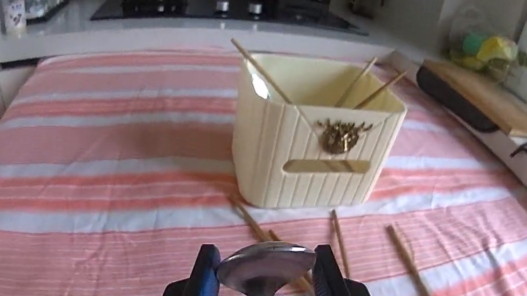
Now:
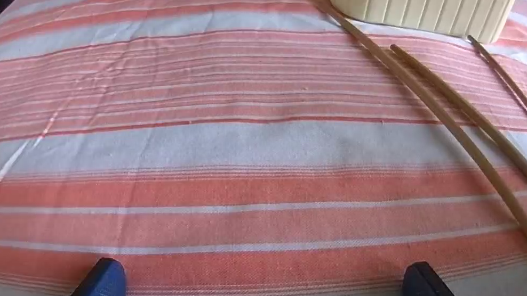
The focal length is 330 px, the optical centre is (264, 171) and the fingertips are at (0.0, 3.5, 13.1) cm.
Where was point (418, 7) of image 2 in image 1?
[302, 194]
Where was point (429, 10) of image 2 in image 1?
[310, 194]
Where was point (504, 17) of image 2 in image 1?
[374, 180]
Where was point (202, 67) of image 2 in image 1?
[158, 263]
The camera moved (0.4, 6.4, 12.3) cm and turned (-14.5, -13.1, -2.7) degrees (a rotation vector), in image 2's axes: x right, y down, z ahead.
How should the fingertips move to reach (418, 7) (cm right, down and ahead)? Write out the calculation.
Same point in image 1: (302, 194)
Lens distortion: too large to triangulate
Depth by eye ≈ 20.3 cm
Right of the camera ≈ 11.4 cm
Down from the camera ≈ -12.1 cm
From the fingertips = (right, down, depth) − fingertips = (11.4, -12.1, 20.3) − (0.0, 3.5, 13.1) = (11.4, -15.6, 7.2) cm
If I closed now, would that point be between the fingertips? no
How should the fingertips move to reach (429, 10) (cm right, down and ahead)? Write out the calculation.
Same point in image 1: (310, 194)
Lens distortion: too large to triangulate
Depth by eye ≈ 20.3 cm
Right of the camera ≈ 12.3 cm
Down from the camera ≈ -12.0 cm
From the fingertips = (right, down, depth) − fingertips = (12.3, -12.0, 20.3) − (0.0, 3.5, 13.1) = (12.3, -15.5, 7.2) cm
If I closed now, would that point be between the fingertips? no
